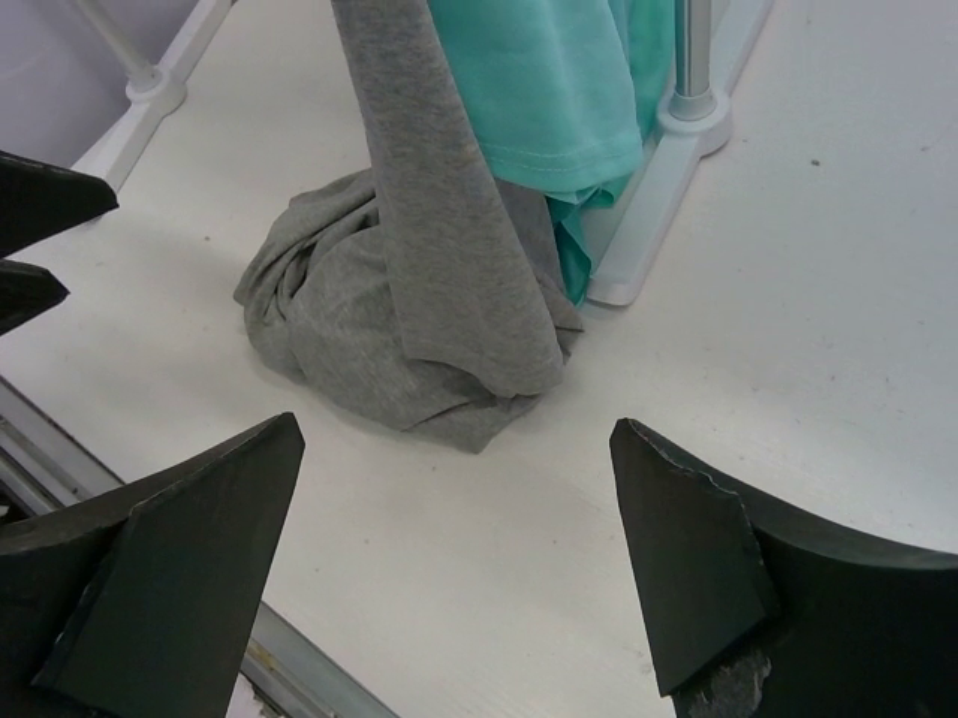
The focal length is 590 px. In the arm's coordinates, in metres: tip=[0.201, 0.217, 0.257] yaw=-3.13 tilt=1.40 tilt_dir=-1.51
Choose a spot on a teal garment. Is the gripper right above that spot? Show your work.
Teal garment: pixel (560, 78)
Spot straight below the gripper: (562, 582)
Error right in the image: about 0.035 m
Error up in the image: about 0.144 m
Image right, in the arm's axes = (cos(yaw), sin(yaw)) = (cos(-3.13), sin(-3.13)) = (-1.000, -0.012)
Image up, in the arm's axes = (-sin(yaw), cos(yaw)) = (0.012, -1.000)
Move = error right * image right + error up * image up = 0.035 * (-1.000, -0.012) + 0.144 * (0.012, -1.000) = (-0.033, -0.144) m
Target = tip + move = (0.201, 0.217) + (-0.033, -0.144) = (0.168, 0.073) m
Distance to move = sqrt((-0.033)^2 + (-0.144)^2) = 0.148 m
Lined up (within 0.02 m)? 0.148 >= 0.02, so no
